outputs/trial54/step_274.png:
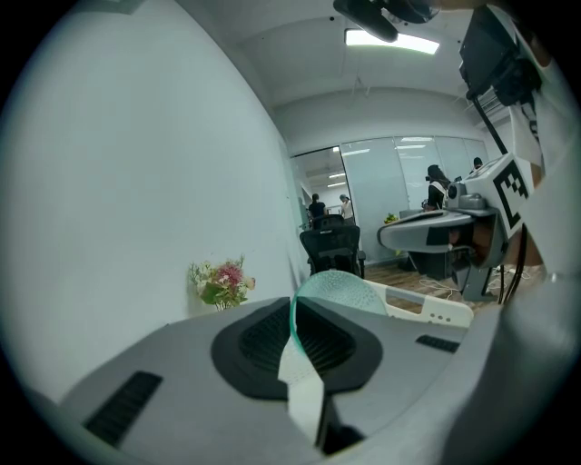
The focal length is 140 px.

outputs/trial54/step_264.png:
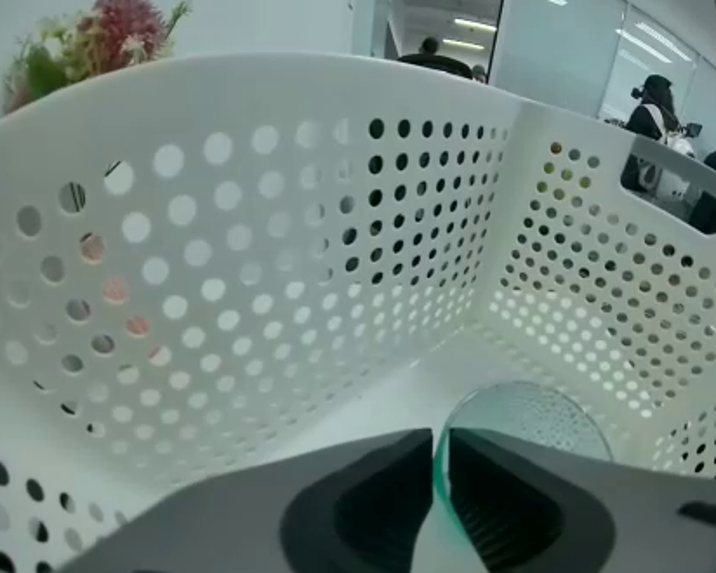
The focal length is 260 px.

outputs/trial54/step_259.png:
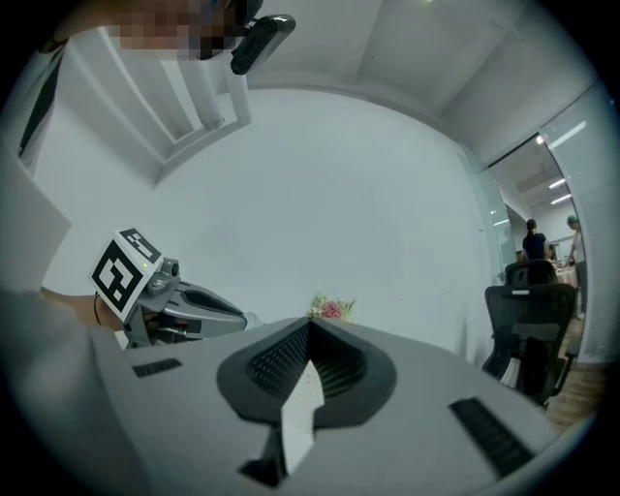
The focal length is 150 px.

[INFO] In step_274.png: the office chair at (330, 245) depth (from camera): 1.17 meters
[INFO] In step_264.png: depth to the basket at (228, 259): 0.10 meters
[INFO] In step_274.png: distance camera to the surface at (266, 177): 1.06 meters
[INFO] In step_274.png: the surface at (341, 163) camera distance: 2.43 meters
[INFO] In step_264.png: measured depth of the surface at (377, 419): 0.19 meters
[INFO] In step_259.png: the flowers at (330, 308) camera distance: 0.38 meters
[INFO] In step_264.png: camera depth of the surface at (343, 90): 0.09 meters
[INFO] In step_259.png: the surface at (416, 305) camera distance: 0.57 meters
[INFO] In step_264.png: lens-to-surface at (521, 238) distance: 0.19 meters
